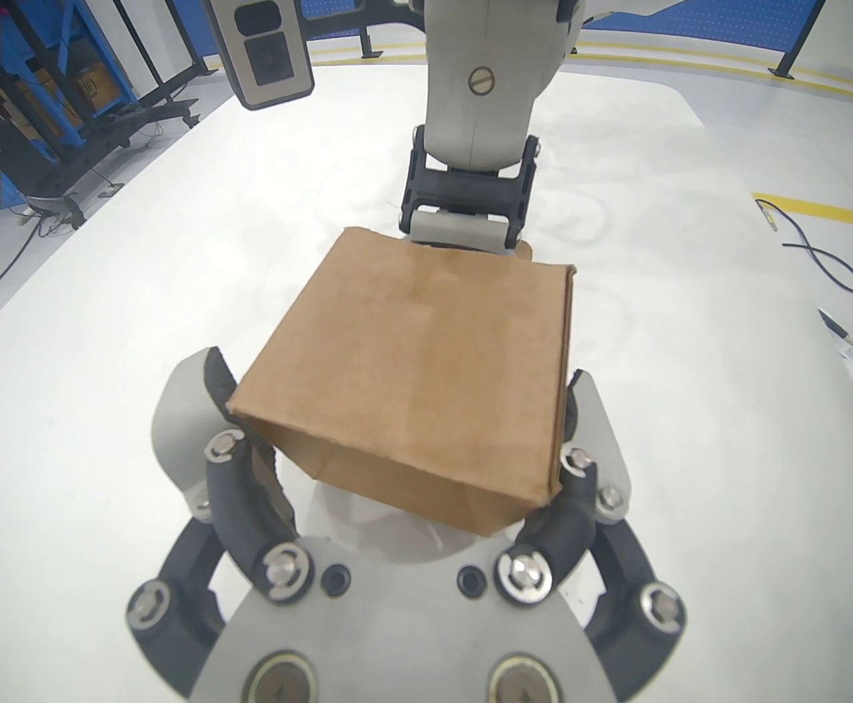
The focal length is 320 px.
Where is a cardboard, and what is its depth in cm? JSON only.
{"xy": [410, 379], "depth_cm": 8.4}
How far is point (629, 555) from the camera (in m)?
0.068
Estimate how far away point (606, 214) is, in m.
0.240
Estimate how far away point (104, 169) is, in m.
1.782
